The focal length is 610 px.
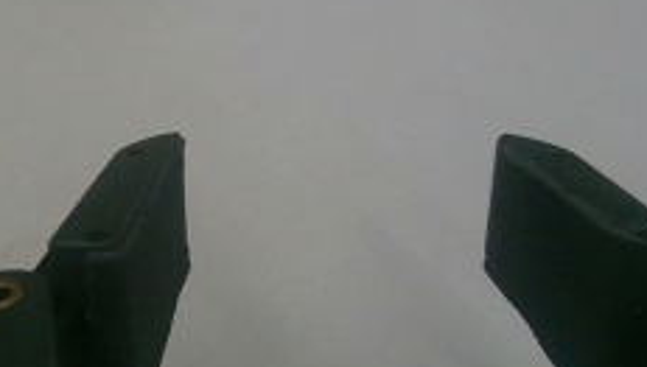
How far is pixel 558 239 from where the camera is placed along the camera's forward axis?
86 mm

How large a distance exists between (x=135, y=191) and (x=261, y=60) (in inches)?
6.79

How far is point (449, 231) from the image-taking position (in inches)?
7.80

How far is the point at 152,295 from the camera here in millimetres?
78

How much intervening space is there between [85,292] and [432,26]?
23.6cm

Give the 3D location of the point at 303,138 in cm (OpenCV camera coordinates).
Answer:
(-0.7, -1.6, 21.7)

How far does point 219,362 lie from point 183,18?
156mm

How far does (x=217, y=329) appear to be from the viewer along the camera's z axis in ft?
0.54

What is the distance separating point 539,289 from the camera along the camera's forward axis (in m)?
0.09

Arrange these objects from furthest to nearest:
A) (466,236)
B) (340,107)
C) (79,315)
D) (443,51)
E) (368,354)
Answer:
(443,51), (340,107), (466,236), (368,354), (79,315)

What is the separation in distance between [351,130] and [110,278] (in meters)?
0.16

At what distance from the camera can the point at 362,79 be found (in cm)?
24.3

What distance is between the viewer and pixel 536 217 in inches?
3.56

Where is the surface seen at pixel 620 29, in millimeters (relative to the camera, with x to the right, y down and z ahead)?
(138, -72, 291)

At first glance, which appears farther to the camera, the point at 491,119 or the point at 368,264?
the point at 491,119

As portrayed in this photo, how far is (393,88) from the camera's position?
242 millimetres

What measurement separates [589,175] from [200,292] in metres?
0.11

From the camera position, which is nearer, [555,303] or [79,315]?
[79,315]

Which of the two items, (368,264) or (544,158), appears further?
(368,264)

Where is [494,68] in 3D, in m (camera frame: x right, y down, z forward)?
(0.071, -0.049, 0.260)

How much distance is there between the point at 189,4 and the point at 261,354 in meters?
0.17

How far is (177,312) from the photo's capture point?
0.17 m

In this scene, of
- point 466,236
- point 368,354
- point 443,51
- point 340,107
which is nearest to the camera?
point 368,354
